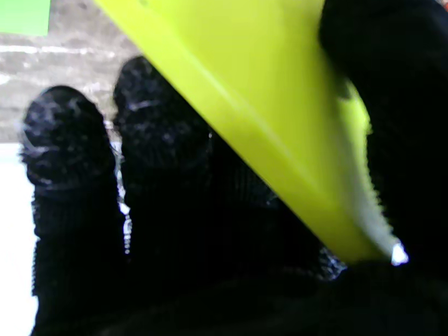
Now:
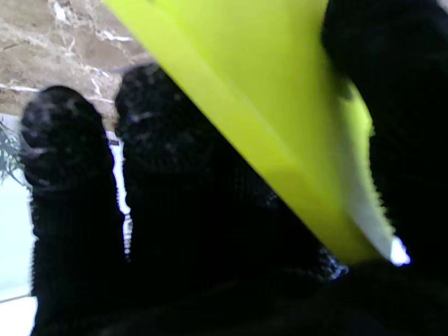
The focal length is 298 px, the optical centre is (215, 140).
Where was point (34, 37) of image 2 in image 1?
hidden
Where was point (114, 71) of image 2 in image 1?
hidden
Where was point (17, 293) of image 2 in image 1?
hidden
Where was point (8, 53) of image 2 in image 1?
hidden
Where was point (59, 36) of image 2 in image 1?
hidden
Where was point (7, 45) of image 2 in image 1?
hidden
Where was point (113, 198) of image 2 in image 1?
on the gripper
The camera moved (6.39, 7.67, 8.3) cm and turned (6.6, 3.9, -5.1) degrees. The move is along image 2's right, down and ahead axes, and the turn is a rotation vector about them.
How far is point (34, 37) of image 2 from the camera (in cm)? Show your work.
Match in image 1: hidden, so can't triangulate
Depth by eye ≈ 26.7 cm
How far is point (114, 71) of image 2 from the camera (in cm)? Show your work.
Match in image 1: hidden, so can't triangulate
Depth by eye ≈ 33.1 cm
